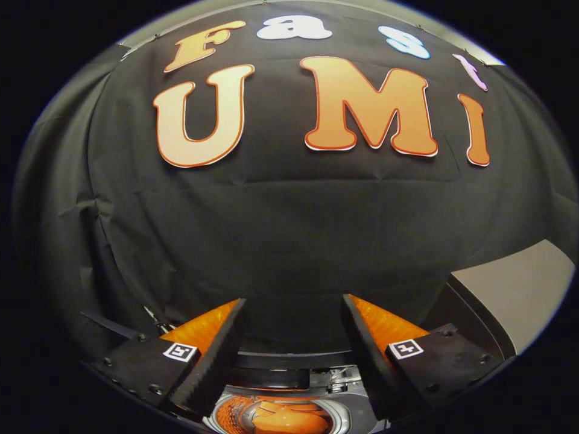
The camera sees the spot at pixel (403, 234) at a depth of 48.4 centimeters.
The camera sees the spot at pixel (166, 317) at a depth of 62.2 centimeters.
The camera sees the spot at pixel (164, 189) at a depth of 50.4 centimeters.
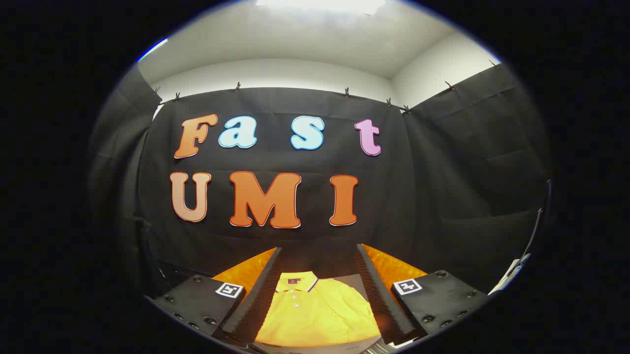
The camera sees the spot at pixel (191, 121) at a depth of 74.5 centimeters.
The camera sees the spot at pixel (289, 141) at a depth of 85.4 centimeters.
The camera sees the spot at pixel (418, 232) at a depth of 87.9 centimeters.
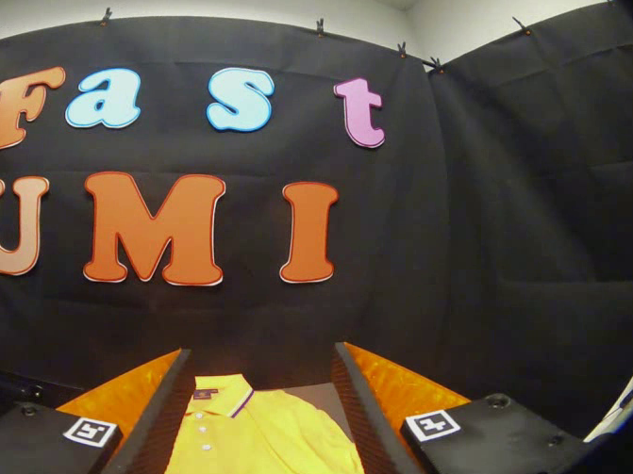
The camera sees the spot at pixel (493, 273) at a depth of 88.7 centimeters.
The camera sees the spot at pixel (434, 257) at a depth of 99.7 centimeters.
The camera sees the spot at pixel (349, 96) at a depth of 92.0 centimeters.
